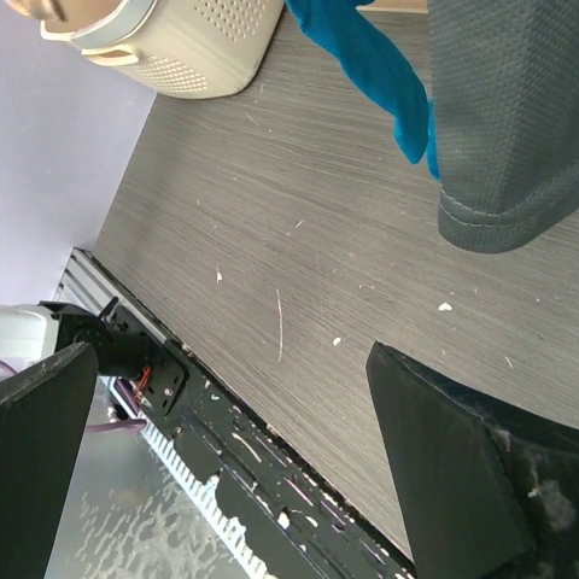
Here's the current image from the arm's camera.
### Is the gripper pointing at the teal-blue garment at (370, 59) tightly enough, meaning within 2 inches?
No.

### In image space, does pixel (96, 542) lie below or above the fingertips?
Below.

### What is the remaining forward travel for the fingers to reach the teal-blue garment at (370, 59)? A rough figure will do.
10 centimetres.

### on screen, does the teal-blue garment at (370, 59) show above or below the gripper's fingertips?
Above.

